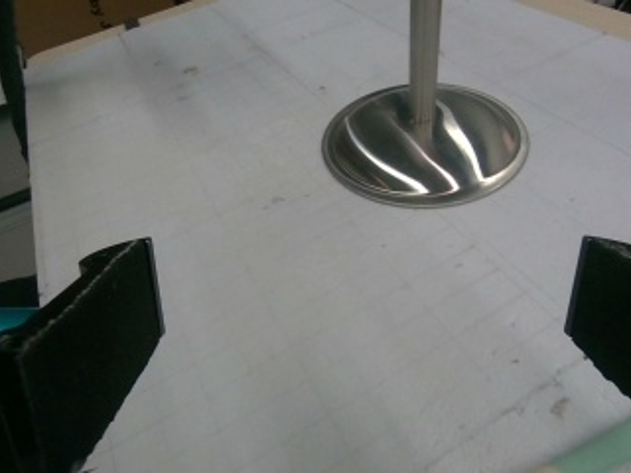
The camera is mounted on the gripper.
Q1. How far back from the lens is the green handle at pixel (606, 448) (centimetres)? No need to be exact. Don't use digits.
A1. Seventeen centimetres

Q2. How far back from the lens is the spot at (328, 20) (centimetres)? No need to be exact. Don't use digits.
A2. Forty-eight centimetres

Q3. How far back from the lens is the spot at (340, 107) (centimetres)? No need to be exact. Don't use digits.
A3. Thirty-six centimetres

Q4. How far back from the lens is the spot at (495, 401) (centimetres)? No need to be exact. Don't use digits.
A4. Nineteen centimetres

